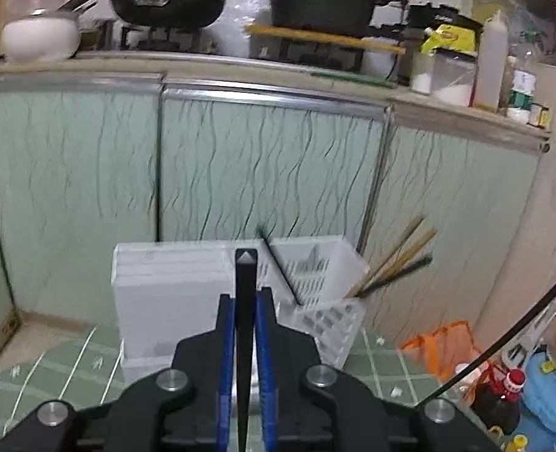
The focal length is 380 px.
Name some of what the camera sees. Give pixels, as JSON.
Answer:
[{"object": "black chopstick", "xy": [244, 360]}]

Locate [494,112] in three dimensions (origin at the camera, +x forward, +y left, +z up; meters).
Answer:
(0.779, -0.525, 0.264)

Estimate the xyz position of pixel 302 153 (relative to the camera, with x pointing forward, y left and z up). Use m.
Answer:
(0.743, -0.049, 0.143)

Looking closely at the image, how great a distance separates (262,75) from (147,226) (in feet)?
1.317

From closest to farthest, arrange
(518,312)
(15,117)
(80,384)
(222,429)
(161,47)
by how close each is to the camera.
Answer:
(222,429)
(80,384)
(15,117)
(518,312)
(161,47)

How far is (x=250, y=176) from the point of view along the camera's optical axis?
2.493ft

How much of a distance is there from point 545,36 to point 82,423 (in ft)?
3.978

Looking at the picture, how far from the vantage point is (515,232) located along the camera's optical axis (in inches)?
33.29

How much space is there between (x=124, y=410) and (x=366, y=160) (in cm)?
73.8

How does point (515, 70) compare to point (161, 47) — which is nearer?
point (515, 70)

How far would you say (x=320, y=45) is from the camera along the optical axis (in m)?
0.928

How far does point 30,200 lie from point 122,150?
0.911ft

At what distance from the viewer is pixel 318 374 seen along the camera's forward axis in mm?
80

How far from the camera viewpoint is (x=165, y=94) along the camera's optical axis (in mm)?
675

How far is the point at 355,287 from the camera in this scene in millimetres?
348

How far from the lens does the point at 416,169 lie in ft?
2.469

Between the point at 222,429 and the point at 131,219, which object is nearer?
the point at 222,429

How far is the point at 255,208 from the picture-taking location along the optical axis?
2.598 feet
